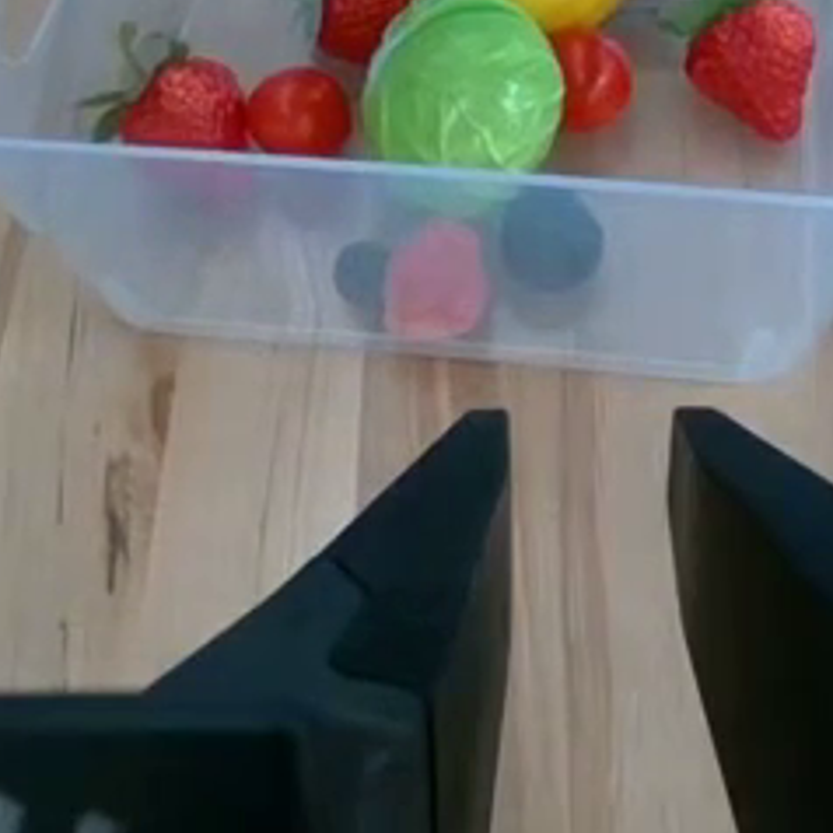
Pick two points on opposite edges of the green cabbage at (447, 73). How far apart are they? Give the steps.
Actual size ≈ 4.5 cm
Edge pixels: (367, 67), (562, 82)
Apparent size = sqrt((562 - 367)^2 + (82 - 67)^2) = 196 px
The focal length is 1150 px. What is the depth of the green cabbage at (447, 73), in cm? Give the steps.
Distance = focal length * actual size / apparent size = 1150 * 4.5 / 196 = 26.4 cm
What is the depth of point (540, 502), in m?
0.248
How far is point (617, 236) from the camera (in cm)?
21.2
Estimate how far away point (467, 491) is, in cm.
8.7
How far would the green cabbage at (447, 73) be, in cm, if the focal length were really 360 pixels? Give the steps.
Distance = focal length * actual size / apparent size = 360 * 4.5 / 196 = 8.3 cm
